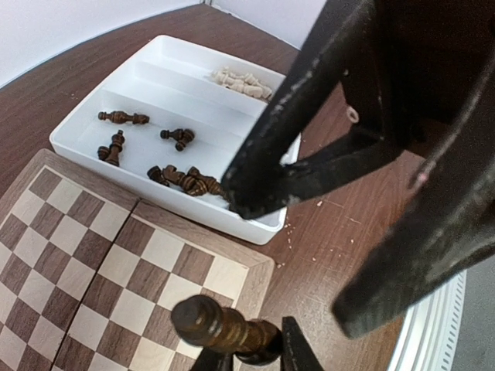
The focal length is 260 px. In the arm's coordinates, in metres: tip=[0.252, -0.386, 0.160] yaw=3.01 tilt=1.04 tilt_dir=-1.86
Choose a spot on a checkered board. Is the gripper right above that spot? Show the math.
Checkered board: pixel (97, 272)
Where the gripper would land: (257, 328)
Error right in the picture ≈ -0.108 m
Error up in the picture ≈ 0.039 m
Picture right, in the arm's axes = (cos(yaw), sin(yaw)) = (cos(3.01), sin(3.01)) = (-0.991, 0.131)
Picture up, in the arm's axes = (-sin(yaw), cos(yaw)) = (-0.131, -0.991)
Move = error right · picture right + error up · picture up = -0.108 · (-0.991, 0.131) + 0.039 · (-0.131, -0.991) = (0.102, -0.053) m
Target = tip + move = (0.252, -0.386) + (0.102, -0.053) = (0.354, -0.439) m
Length of the move = √(0.102² + (-0.053)²) = 0.115 m
Lined up (within 0.02 m)? 0.115 ≥ 0.02, so no
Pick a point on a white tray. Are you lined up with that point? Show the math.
White tray: pixel (164, 83)
Where the gripper would land: (257, 328)
Error right in the picture ≈ -0.111 m
Error up in the picture ≈ 0.322 m
Picture right, in the arm's axes = (cos(yaw), sin(yaw)) = (cos(3.01), sin(3.01)) = (-0.991, 0.131)
Picture up, in the arm's axes = (-sin(yaw), cos(yaw)) = (-0.131, -0.991)
Move = error right · picture right + error up · picture up = -0.111 · (-0.991, 0.131) + 0.322 · (-0.131, -0.991) = (0.068, -0.334) m
Target = tip + move = (0.252, -0.386) + (0.068, -0.334) = (0.320, -0.720) m
Length of the move = √(0.068² + (-0.334)²) = 0.341 m
Lined up (within 0.02 m)? 0.341 ≥ 0.02, so no
